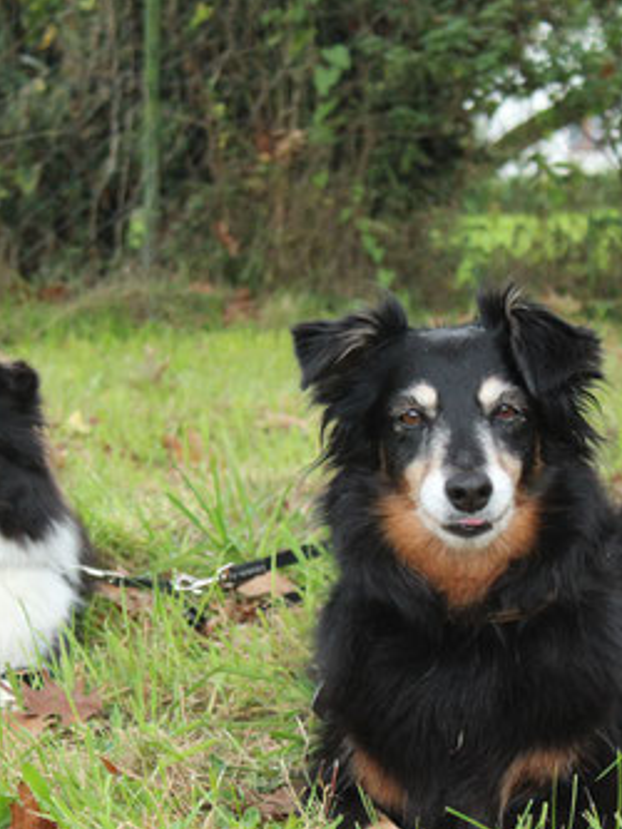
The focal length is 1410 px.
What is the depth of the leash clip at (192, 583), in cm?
400.0
